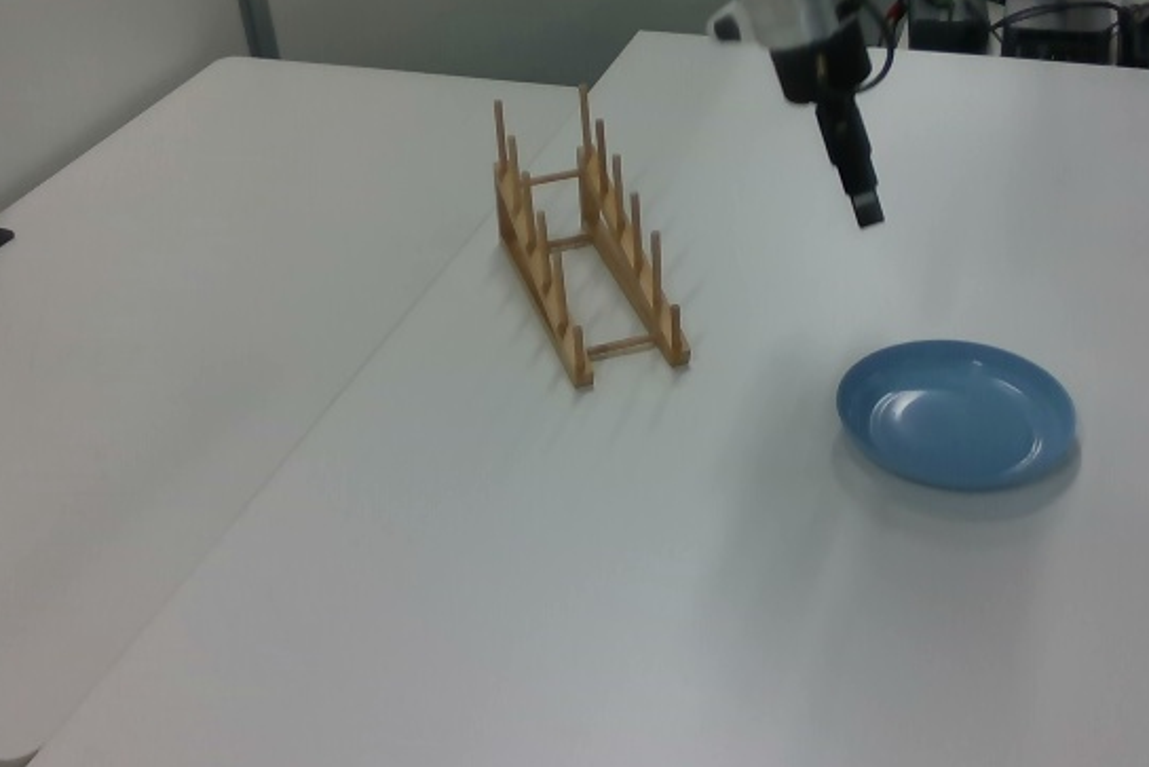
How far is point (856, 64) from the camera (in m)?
1.035
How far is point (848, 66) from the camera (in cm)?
103.1
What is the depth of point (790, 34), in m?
1.012
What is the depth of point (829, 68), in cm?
102.9
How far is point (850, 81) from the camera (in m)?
1.037
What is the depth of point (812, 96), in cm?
104.5
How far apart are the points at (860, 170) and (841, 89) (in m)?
0.137
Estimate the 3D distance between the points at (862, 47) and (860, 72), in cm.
2.1
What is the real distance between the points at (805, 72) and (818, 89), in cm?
1.7
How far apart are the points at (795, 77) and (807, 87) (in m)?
0.013
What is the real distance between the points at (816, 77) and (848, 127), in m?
0.050
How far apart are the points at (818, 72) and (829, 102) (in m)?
0.027
